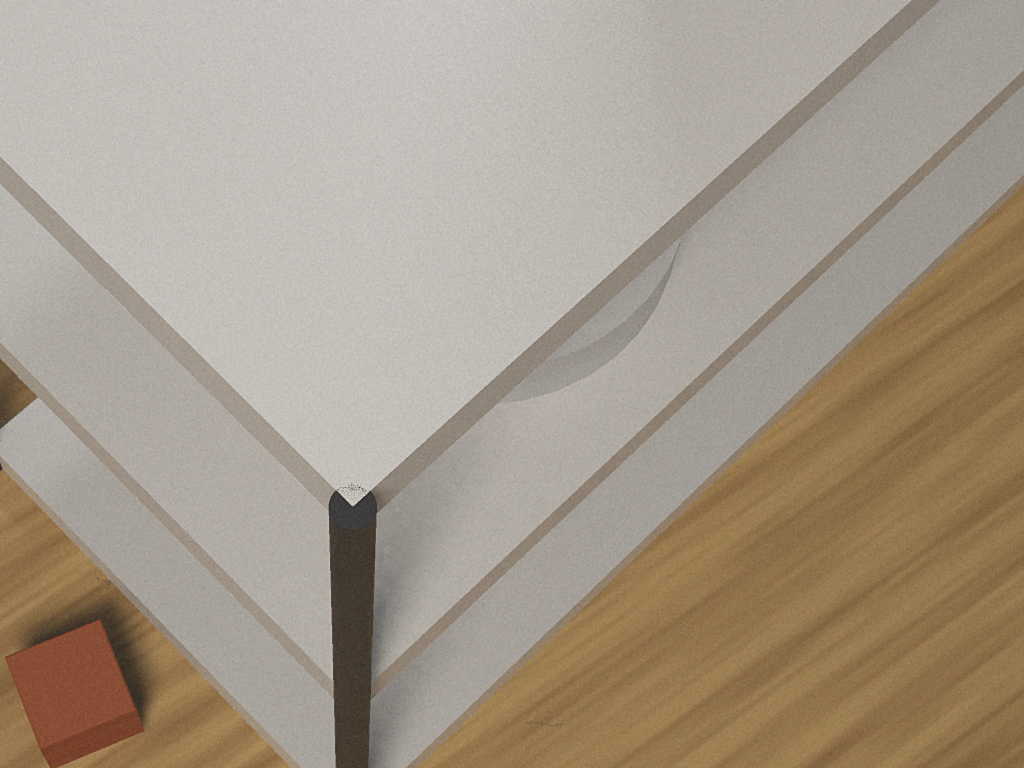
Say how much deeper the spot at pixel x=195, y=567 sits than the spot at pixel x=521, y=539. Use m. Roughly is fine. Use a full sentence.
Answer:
Along the depth axis, the spot at pixel x=195, y=567 lies beyond the spot at pixel x=521, y=539 by 0.14 meters.
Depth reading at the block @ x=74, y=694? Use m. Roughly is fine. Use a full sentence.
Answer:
Relative to the camera, the block @ x=74, y=694 sits at a depth of 0.70 meters.
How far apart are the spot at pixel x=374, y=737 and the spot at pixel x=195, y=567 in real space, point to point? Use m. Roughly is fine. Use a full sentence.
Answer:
The distance of the spot at pixel x=374, y=737 from the spot at pixel x=195, y=567 is about 0.08 meters.
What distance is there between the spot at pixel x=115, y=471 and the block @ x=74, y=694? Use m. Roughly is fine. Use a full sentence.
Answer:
The distance separating the spot at pixel x=115, y=471 and the block @ x=74, y=694 is roughly 0.13 meters.
